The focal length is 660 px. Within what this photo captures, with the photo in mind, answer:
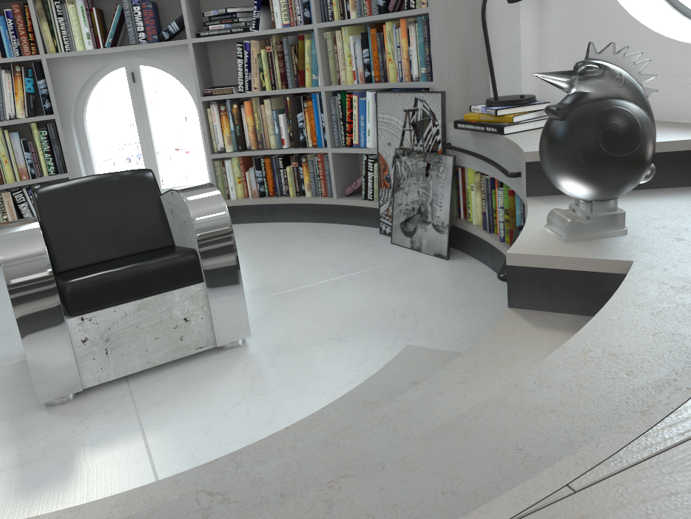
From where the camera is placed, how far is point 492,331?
1.82m

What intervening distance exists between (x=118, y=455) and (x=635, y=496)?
1771 millimetres

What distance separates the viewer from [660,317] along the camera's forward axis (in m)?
1.40

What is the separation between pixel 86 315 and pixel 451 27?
2.28 m

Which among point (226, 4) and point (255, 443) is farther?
point (226, 4)

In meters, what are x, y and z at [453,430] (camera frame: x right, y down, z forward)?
(0.18, 0.28, 1.10)

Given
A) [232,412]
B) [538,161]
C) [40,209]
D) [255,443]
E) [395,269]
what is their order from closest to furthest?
1. [255,443]
2. [232,412]
3. [538,161]
4. [40,209]
5. [395,269]

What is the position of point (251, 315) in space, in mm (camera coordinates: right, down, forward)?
(-432, 256, 3041)

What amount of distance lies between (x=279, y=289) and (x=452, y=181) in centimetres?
105

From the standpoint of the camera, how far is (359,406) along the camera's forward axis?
1855 millimetres

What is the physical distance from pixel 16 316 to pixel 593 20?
271 centimetres

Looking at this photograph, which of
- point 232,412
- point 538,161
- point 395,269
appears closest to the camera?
point 232,412

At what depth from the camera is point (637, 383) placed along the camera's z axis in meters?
1.17

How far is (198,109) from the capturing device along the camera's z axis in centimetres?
492

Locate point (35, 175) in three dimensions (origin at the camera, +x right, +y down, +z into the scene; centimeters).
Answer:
(-205, -56, 434)

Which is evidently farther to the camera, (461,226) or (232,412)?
(461,226)

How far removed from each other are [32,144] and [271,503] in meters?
3.81

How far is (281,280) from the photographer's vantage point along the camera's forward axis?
3453 millimetres

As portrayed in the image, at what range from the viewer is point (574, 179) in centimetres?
186

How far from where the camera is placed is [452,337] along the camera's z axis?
8.52ft

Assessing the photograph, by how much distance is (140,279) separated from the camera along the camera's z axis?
2469mm

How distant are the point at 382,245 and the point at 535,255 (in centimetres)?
200

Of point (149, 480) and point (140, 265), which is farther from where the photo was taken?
point (140, 265)
